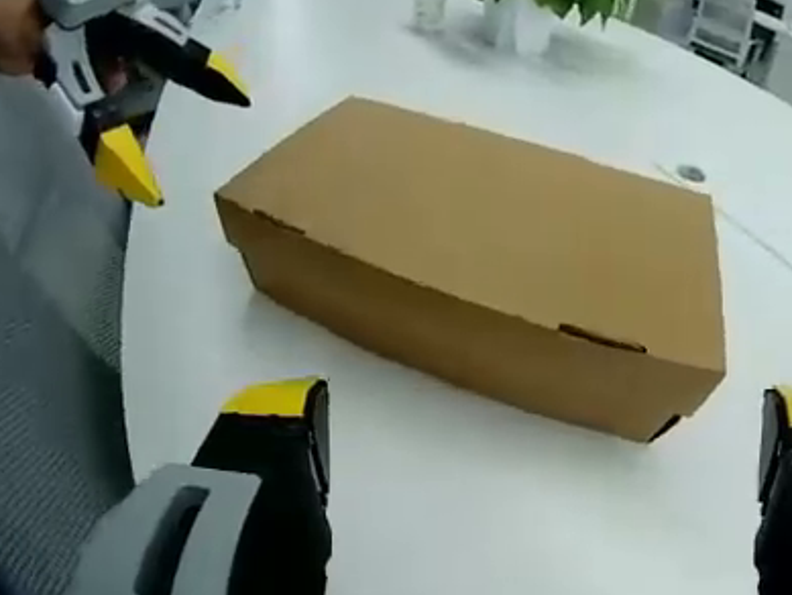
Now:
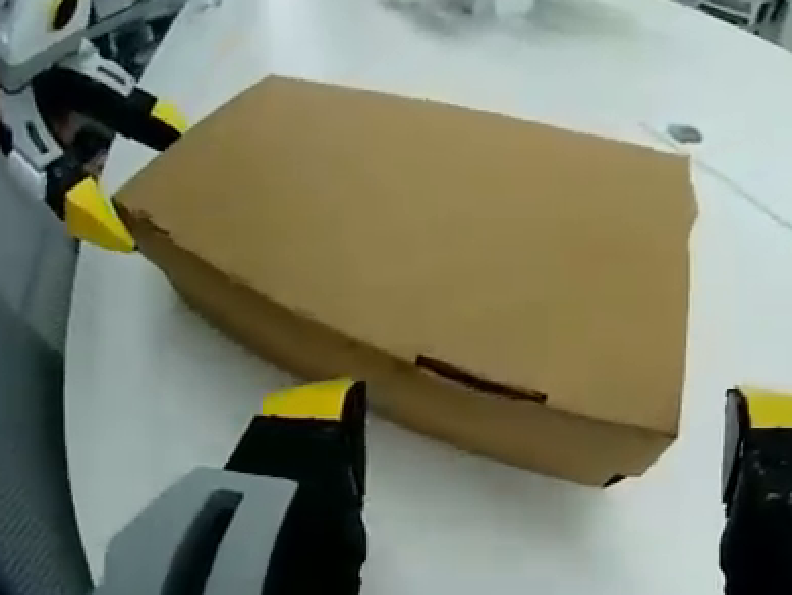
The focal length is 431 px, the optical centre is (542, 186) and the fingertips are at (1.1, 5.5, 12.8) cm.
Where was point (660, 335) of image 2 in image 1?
[706, 313]
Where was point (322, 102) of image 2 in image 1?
[389, 122]
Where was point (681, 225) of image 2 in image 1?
[706, 241]
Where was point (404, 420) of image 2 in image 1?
[473, 386]
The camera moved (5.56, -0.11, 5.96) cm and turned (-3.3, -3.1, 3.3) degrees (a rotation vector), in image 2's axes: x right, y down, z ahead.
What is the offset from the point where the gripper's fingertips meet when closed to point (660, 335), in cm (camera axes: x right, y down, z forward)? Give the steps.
Match in image 1: (706, 313)
Lens distortion: too large to triangulate
Estimated depth ≈ 13.3 cm
Right of the camera ≈ 3.9 cm
Down from the camera ≈ 4.9 cm
Offset = (right, down, depth) − fingertips = (3.9, 4.9, 13.3) − (1.1, 5.5, 12.8) = (2.8, -0.6, 0.5) cm
Is that point where the fingertips would close? maybe
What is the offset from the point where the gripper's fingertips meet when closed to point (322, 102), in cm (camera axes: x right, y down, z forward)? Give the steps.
Match in image 1: (389, 122)
Lens distortion: too large to triangulate
Estimated depth ≈ 23.7 cm
Right of the camera ≈ -13.5 cm
Down from the camera ≈ -5.2 cm
Offset = (right, down, depth) − fingertips = (-13.5, -5.2, 23.7) − (1.1, 5.5, 12.8) = (-14.6, -10.7, 10.9) cm
Is that point where the fingertips would close? no
